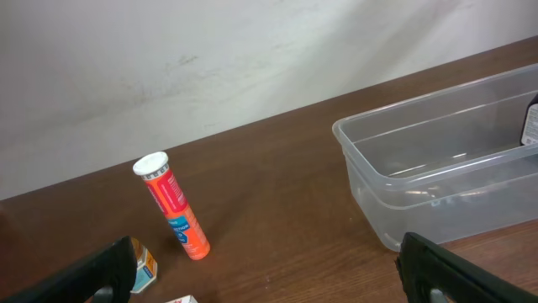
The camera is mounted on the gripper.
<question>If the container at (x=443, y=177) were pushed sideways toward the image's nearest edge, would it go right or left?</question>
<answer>Right</answer>
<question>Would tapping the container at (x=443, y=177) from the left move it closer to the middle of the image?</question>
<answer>No</answer>
